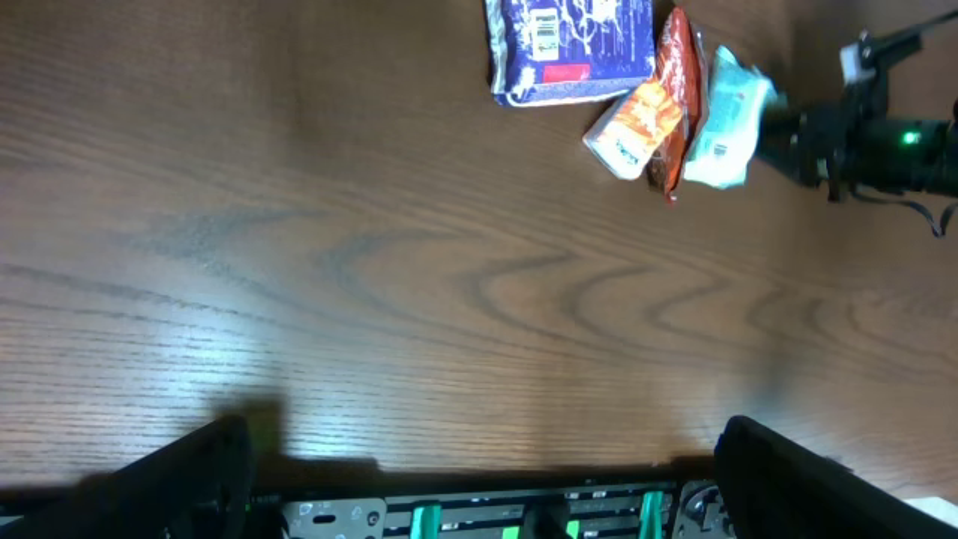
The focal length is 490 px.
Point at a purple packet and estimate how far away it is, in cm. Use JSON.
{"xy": [574, 47], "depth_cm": 34.7}
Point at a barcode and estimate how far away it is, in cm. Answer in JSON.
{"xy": [544, 29], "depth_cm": 33.8}
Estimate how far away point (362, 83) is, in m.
0.345
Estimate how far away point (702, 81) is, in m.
0.425
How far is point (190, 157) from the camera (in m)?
0.307
